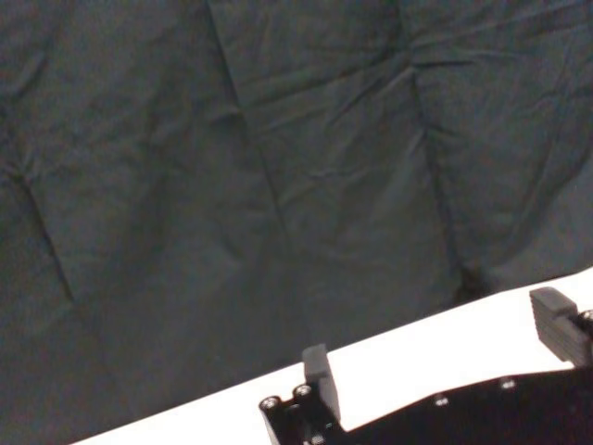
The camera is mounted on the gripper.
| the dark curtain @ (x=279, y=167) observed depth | 52cm |
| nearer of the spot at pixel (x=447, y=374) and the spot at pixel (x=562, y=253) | the spot at pixel (x=447, y=374) |
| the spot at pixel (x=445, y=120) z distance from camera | 55cm |
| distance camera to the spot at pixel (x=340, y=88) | 52cm |
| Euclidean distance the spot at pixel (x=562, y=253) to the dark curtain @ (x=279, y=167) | 31cm |
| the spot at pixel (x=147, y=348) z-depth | 54cm |
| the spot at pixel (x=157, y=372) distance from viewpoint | 55cm |
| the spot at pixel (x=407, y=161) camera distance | 56cm |
